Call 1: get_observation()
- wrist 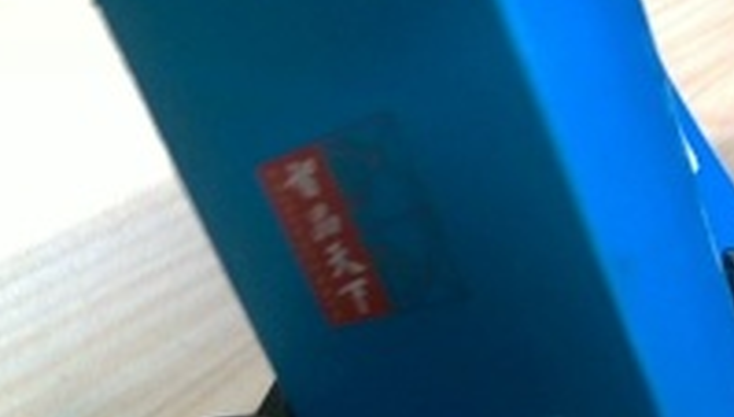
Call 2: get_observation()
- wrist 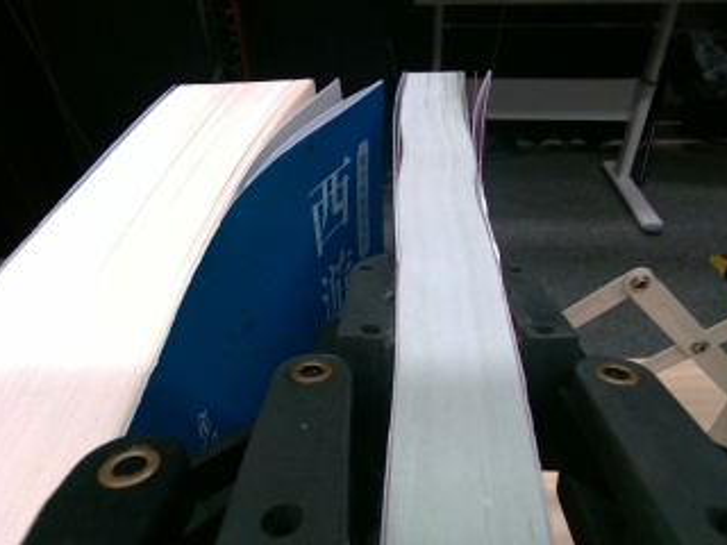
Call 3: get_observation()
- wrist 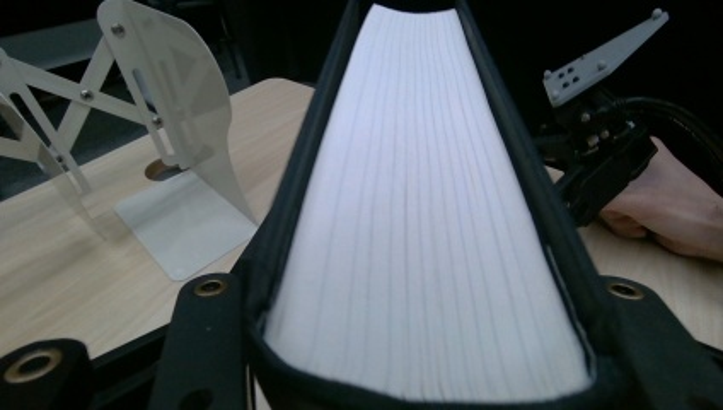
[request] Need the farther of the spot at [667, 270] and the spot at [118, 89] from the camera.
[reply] the spot at [118, 89]
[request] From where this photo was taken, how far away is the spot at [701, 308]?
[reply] roughly 0.283 m
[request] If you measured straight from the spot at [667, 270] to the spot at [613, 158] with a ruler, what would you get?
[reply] roughly 0.129 m
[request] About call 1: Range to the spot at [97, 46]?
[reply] roughly 0.278 m
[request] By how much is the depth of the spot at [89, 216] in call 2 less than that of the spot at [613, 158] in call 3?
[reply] 0.168 m
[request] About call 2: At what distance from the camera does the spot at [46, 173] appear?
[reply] roughly 1.183 m
